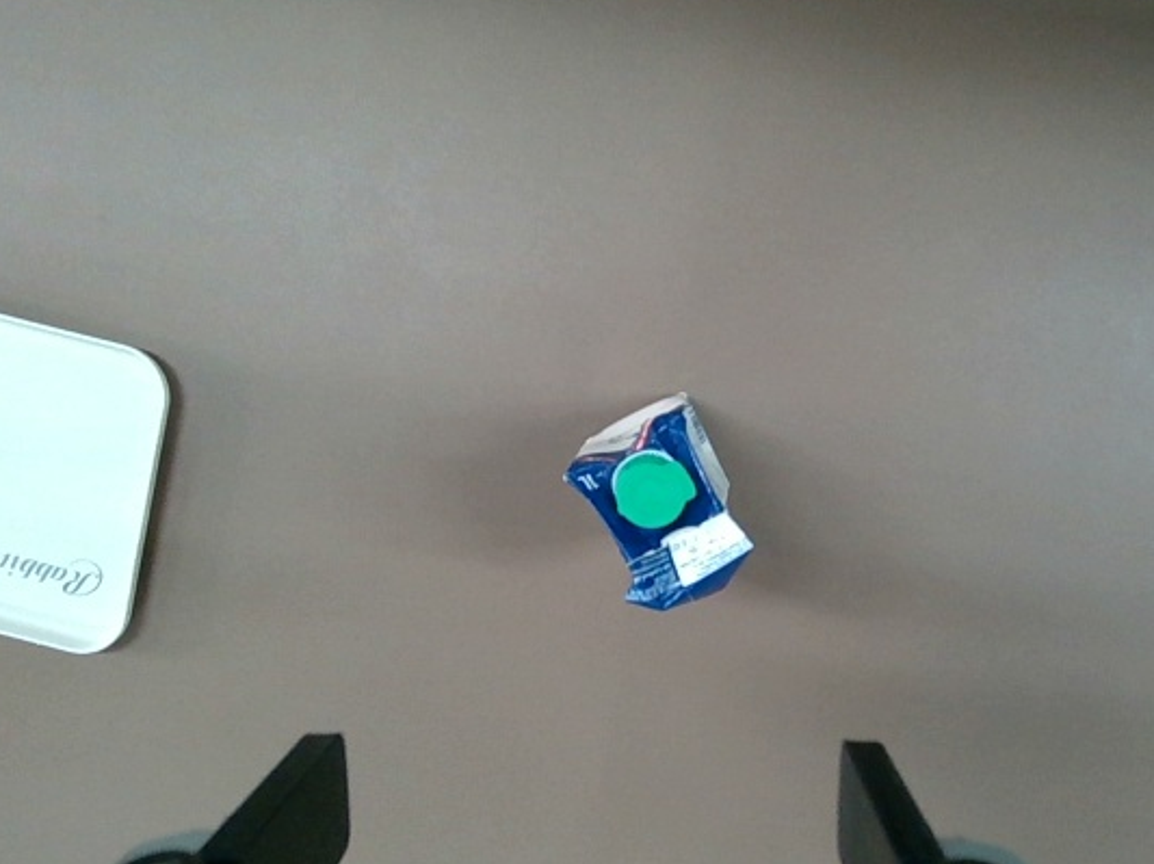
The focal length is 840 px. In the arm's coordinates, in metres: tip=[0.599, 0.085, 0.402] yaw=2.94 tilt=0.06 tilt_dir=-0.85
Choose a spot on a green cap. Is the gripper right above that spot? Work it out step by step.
Green cap: at (654, 490)
Where the gripper would land: (652, 550)
Error right in the picture ≈ 0.001 m
Error up in the picture ≈ 0.028 m
Picture right, in the arm's axes = (cos(yaw), sin(yaw)) = (cos(2.94), sin(2.94)) = (-0.980, 0.200)
Picture up, in the arm's axes = (-sin(yaw), cos(yaw)) = (-0.200, -0.980)
Move = error right * picture right + error up * picture up = 0.001 * (-0.980, 0.200) + 0.028 * (-0.200, -0.980) = (-0.007, -0.027) m
Target = tip + move = (0.599, 0.085) + (-0.007, -0.027) = (0.592, 0.058) m
Distance to move = sqrt((-0.007)^2 + (-0.027)^2) = 0.028 m
Lined up (within 0.02 m)? 0.028 >= 0.02, so no
